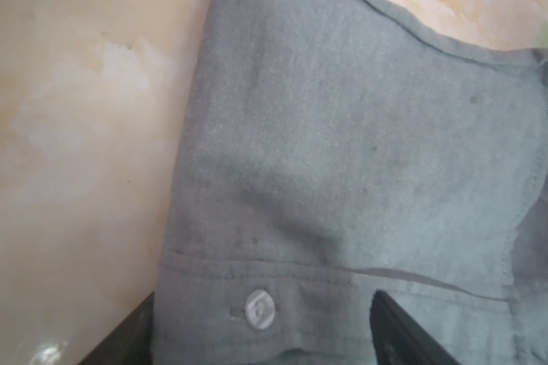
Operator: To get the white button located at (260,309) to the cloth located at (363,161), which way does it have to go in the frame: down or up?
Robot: up
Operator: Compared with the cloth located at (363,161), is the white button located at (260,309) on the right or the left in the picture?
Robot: left
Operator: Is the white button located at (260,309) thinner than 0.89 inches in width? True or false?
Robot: true
